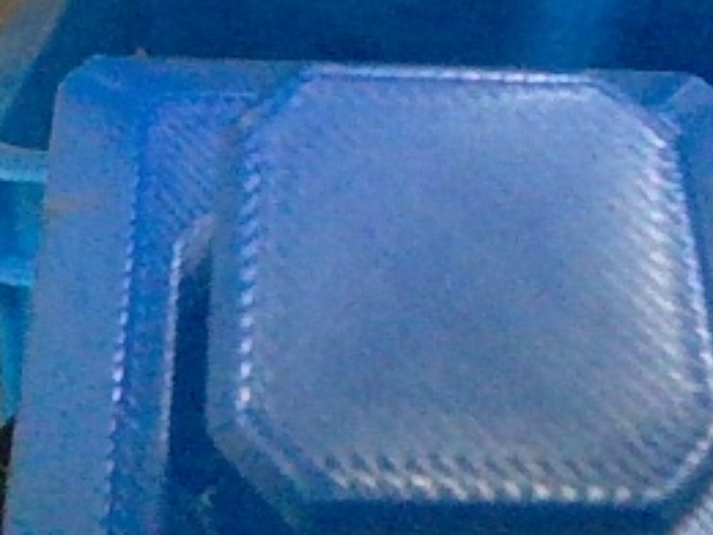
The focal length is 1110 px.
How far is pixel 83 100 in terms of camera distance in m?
0.066

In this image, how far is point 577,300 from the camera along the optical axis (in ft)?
0.206

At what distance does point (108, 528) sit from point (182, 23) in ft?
1.977

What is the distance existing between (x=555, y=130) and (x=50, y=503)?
3.6 centimetres

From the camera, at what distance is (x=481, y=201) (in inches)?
2.50

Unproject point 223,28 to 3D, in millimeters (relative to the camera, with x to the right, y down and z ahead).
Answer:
(-78, -140, 639)

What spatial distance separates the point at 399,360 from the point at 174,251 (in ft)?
0.047

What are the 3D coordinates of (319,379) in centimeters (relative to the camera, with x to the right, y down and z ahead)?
(-0.2, 0.6, 5.8)

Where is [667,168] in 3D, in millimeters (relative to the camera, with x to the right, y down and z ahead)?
(18, -6, 67)

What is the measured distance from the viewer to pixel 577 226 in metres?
0.065

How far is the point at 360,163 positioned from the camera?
0.063 m

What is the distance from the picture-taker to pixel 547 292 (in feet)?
0.205

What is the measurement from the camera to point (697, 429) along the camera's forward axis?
0.197 feet

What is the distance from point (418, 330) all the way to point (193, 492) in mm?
15

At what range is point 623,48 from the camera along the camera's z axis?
655 mm

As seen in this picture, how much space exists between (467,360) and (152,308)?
0.057 ft

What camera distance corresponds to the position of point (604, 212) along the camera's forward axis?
0.065m
